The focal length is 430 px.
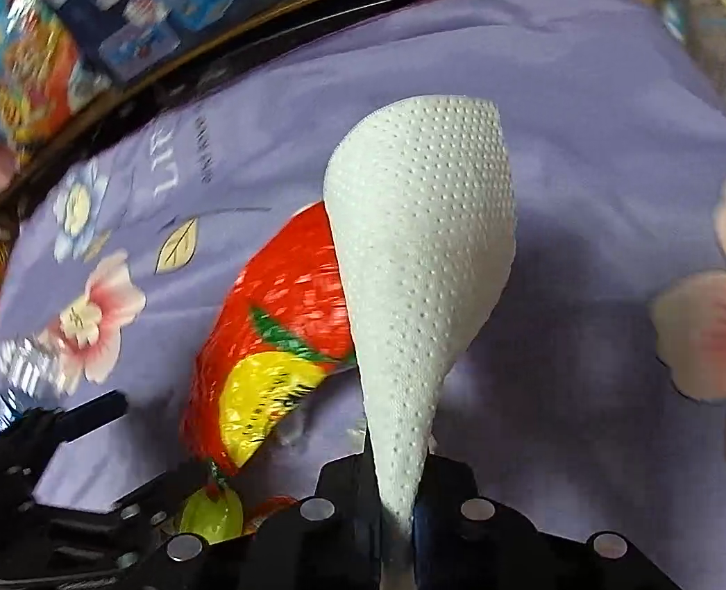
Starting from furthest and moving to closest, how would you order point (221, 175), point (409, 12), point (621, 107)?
1. point (221, 175)
2. point (409, 12)
3. point (621, 107)

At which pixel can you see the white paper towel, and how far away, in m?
(420, 262), 0.085 m

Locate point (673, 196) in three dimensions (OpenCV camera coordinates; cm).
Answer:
(16.8, -5.7, 18.3)

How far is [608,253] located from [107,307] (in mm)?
387

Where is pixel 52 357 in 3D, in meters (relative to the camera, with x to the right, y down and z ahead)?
(-0.329, 0.059, 0.358)

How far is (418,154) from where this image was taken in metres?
0.089

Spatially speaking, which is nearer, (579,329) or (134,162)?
(579,329)

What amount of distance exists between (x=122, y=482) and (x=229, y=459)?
5.37 inches

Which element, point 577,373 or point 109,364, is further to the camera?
point 109,364

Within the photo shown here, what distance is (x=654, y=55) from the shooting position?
0.208 meters

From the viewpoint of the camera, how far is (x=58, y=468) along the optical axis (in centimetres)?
29.6

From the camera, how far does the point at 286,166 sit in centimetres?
31.8

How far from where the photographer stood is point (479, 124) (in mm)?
92

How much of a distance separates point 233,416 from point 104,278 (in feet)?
0.730

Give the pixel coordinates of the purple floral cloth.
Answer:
[595,166]

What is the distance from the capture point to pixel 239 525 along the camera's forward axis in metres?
0.200

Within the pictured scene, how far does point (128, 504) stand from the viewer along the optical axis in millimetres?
149

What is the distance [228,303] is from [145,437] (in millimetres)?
139

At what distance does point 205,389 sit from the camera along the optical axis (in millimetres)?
219
